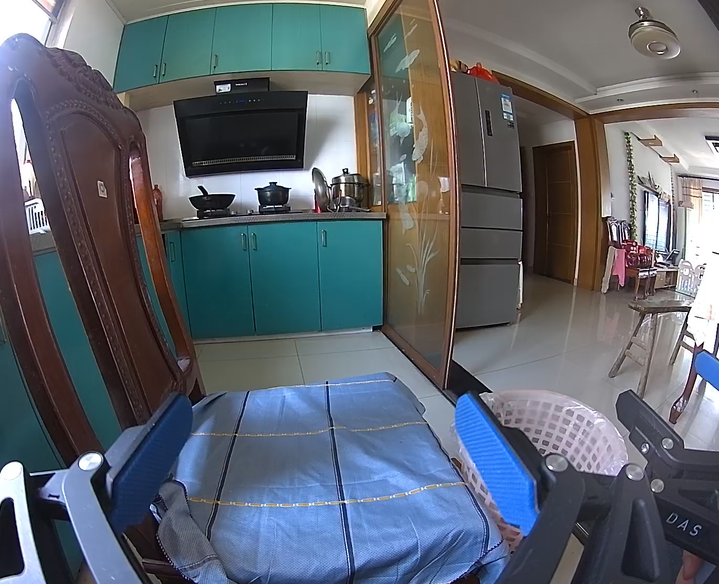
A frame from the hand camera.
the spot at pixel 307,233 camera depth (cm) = 189.3
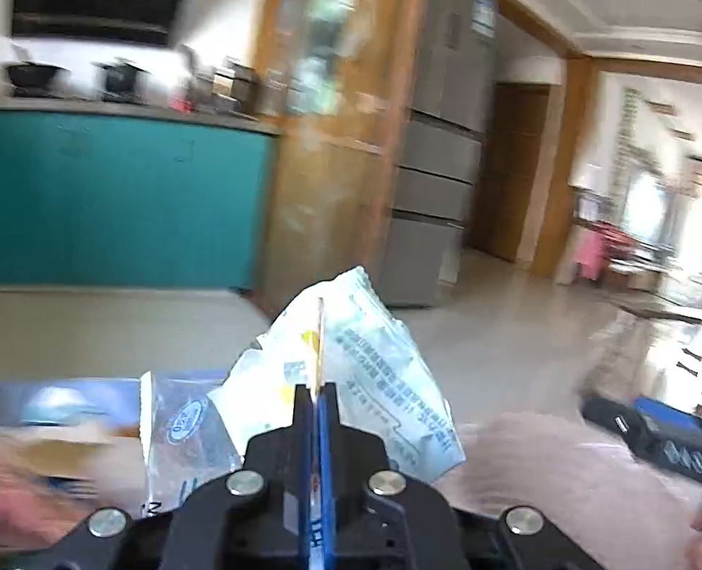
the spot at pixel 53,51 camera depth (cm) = 148.9
